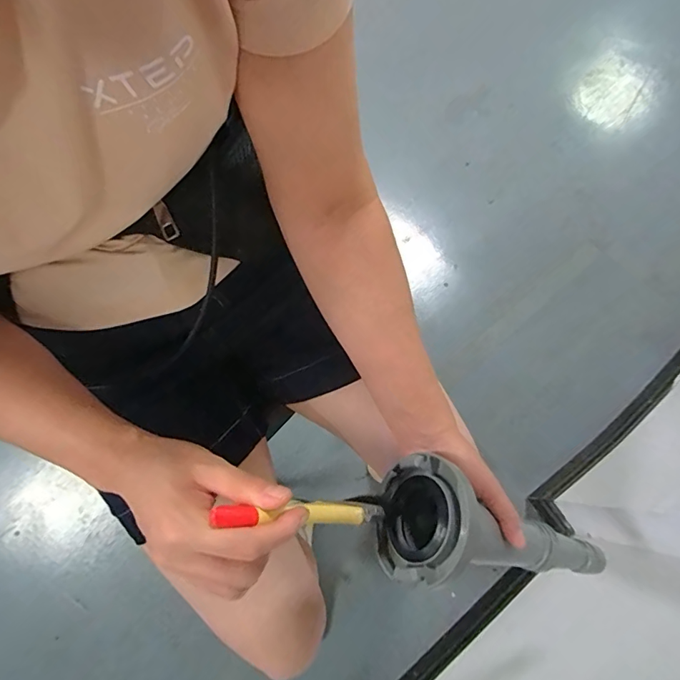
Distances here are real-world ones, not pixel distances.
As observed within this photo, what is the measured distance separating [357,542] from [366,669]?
0.719 ft

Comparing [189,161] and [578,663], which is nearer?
[189,161]

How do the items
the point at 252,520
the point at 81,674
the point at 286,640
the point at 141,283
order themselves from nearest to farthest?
the point at 252,520 → the point at 141,283 → the point at 286,640 → the point at 81,674

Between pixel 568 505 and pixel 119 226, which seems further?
pixel 568 505

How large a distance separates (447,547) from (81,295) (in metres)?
0.343

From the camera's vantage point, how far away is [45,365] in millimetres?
351

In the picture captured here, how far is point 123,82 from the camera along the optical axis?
0.209 m

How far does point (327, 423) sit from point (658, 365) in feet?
3.054

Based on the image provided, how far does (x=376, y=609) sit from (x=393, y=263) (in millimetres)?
800

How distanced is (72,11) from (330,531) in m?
0.932

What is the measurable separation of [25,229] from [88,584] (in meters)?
0.917

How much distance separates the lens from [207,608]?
17.29 inches

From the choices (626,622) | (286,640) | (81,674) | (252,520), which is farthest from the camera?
(81,674)

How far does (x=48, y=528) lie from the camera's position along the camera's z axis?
3.121 ft

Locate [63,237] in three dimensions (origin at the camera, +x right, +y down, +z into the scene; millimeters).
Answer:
(-159, -59, 264)

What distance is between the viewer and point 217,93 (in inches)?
9.76

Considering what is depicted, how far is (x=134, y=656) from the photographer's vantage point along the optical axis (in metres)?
0.868

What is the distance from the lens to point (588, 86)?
1.337 m

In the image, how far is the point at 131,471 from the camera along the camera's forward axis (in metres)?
0.297

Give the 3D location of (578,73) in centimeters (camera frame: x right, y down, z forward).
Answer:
(69.4, -77.5, 134.8)

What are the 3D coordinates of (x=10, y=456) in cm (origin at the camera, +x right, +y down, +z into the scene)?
(-73.3, 25.9, 101.8)

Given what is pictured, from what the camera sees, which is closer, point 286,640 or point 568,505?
point 286,640

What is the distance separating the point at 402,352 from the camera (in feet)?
1.288
